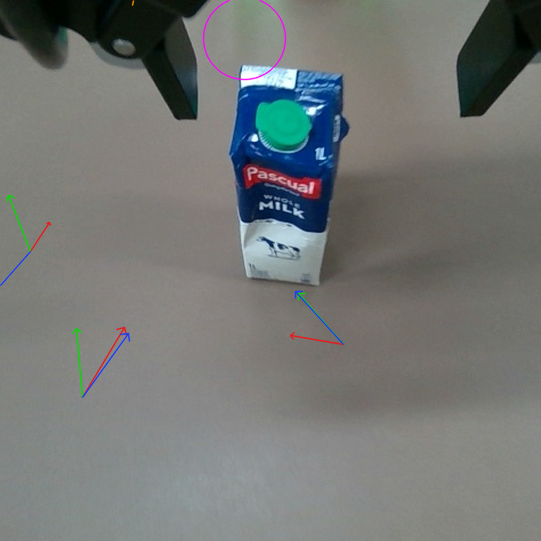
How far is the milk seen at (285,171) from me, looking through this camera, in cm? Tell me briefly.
29.7 cm or so.
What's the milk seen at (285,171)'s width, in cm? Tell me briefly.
Maybe 6.9 cm.
